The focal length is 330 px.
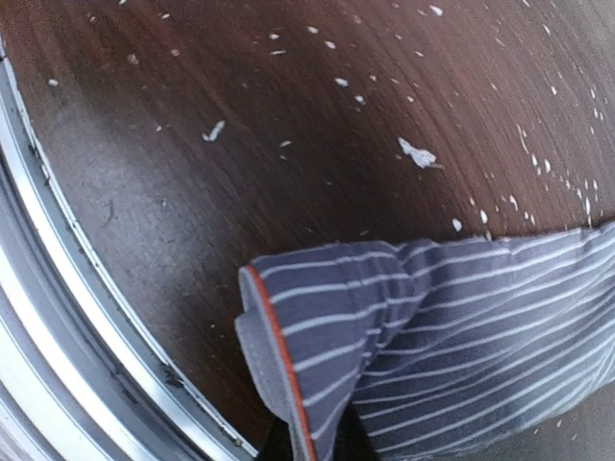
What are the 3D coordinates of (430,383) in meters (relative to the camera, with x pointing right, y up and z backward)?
(0.042, -0.055, -0.102)

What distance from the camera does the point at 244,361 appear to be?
95 mm

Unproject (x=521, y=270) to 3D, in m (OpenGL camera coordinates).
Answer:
(0.083, -0.017, -0.111)

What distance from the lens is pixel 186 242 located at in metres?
0.091

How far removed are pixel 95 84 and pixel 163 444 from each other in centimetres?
12.8

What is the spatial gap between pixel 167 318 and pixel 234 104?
69mm

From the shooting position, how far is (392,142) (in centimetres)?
10.3

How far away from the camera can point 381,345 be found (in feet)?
0.316

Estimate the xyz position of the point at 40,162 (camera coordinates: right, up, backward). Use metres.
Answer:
(-0.092, 0.022, -0.083)

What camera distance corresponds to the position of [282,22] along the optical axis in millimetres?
95

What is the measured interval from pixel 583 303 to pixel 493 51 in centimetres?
12.4

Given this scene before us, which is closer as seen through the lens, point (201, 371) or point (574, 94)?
point (201, 371)

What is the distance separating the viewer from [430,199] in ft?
0.348

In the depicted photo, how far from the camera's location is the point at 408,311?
98mm

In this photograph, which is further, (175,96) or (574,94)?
(574,94)

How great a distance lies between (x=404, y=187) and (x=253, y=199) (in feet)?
0.160

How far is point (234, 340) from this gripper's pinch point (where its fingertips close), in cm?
3.2

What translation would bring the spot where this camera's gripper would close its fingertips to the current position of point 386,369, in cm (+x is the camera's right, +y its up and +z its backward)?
(2.3, 0.8, -0.8)

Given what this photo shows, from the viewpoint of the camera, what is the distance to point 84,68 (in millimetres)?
83

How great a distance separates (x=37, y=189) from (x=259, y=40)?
0.090 meters

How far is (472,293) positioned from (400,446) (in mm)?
61

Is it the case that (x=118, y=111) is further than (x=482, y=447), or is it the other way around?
(x=482, y=447)

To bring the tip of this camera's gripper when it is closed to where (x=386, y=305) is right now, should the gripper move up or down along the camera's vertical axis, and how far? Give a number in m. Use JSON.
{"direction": "up", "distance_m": 0.032}

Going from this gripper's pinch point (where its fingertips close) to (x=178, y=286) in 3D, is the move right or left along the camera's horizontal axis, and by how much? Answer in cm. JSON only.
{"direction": "left", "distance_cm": 4.2}

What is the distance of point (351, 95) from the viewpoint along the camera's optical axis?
0.100 m
